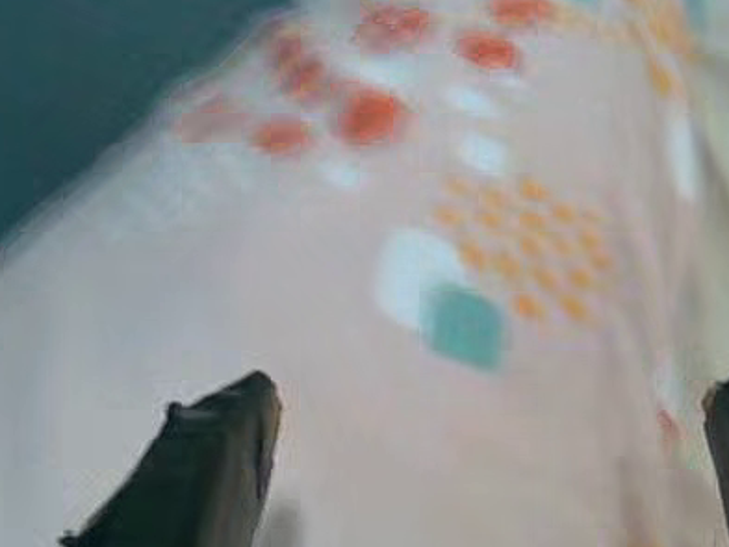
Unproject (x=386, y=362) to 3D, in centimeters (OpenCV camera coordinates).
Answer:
(0.6, 2.3, 19.3)

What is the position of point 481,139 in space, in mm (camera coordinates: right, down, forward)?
(42, -47, 267)

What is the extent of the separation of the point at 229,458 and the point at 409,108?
0.210 metres

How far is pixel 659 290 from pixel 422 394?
14.1 cm

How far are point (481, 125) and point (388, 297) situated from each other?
9.6 centimetres

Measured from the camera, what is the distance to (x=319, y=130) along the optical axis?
27.9 centimetres

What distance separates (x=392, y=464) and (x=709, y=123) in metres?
0.363

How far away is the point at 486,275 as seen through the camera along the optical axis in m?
0.221

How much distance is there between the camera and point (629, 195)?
0.293 m

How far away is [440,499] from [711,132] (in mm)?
352

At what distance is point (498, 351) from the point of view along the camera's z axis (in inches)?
8.08

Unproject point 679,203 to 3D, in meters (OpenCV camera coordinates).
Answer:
(0.153, -0.034, 0.356)

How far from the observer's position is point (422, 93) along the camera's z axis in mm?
288

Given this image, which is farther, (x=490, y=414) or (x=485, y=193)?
(x=485, y=193)

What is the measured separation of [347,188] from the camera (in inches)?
9.56

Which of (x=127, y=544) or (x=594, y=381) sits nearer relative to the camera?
(x=127, y=544)

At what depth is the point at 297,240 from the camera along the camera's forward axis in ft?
0.735

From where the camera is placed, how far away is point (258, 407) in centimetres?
10.2

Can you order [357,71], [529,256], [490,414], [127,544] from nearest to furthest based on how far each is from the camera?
[127,544] → [490,414] → [529,256] → [357,71]

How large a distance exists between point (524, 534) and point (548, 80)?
0.668ft

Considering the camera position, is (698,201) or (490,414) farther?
(698,201)

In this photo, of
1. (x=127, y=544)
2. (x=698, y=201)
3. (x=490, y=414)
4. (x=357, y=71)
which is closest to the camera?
(x=127, y=544)

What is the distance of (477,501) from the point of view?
0.561 feet
